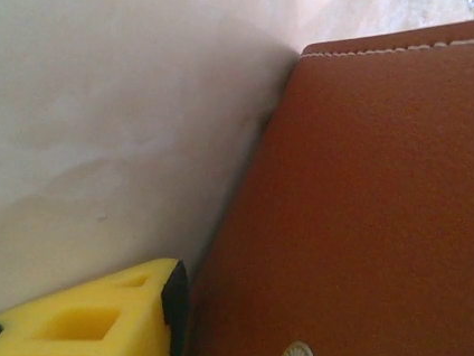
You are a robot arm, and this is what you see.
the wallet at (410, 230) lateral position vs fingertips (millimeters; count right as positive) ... +19
